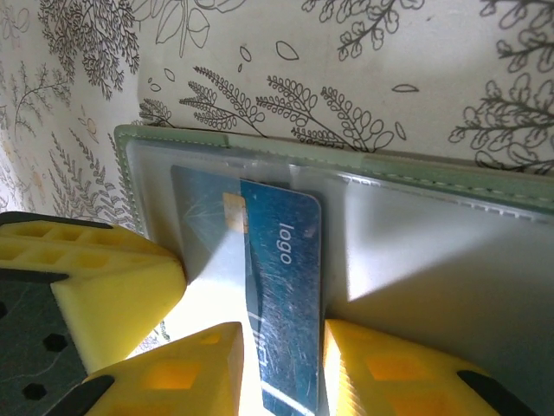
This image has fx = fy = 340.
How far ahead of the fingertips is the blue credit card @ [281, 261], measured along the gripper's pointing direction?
0.3 in.
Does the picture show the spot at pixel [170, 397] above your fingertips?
No.
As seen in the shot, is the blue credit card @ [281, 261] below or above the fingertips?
Above.
